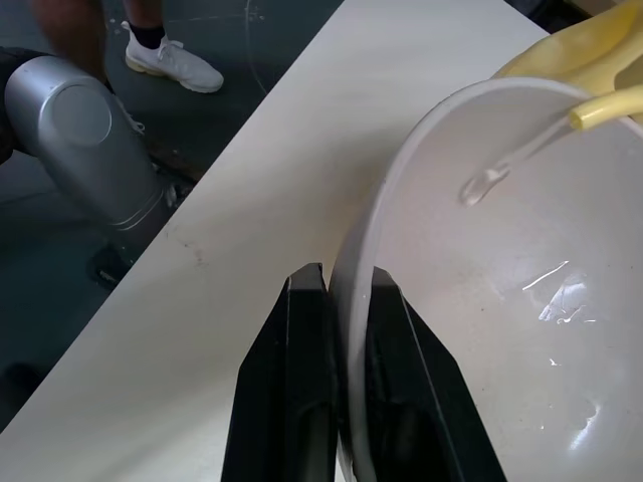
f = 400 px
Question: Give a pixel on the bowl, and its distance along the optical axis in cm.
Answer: (x=502, y=301), 14.1cm

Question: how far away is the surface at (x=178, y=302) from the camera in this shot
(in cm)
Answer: Approximately 23.7cm

